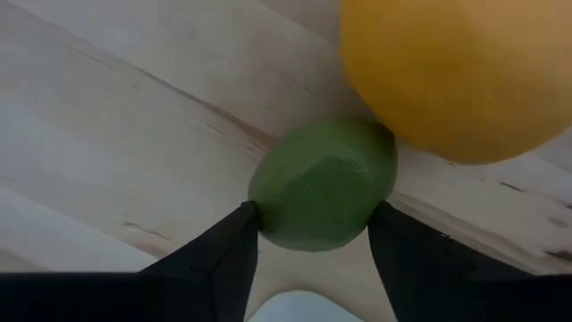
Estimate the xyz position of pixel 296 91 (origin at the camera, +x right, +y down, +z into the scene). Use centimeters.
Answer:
(0.3, -3.0, 12.4)

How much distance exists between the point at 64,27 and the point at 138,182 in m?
0.07

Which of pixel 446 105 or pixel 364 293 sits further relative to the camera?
pixel 364 293

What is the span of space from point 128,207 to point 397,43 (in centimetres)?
14.6

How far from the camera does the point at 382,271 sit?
0.09 meters

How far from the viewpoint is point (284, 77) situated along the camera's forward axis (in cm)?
12.2

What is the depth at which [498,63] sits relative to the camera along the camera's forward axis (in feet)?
0.22

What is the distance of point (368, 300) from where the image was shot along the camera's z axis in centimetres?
15.6

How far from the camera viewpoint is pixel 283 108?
126 mm

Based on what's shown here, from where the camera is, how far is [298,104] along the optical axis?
0.411ft

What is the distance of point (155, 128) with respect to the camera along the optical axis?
135mm

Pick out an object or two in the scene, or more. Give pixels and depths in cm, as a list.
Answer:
- yellow-orange fruit [456,72]: 7.0 cm
- dark green fruit [323,183]: 9.5 cm

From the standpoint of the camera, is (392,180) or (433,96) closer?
(433,96)

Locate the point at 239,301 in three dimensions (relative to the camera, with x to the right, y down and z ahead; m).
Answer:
(-0.014, 0.038, 0.080)

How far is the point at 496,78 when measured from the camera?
6.7 centimetres

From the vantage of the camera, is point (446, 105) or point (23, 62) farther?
point (23, 62)

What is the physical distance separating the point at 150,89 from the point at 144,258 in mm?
94

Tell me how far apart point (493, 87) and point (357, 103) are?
2.29 inches
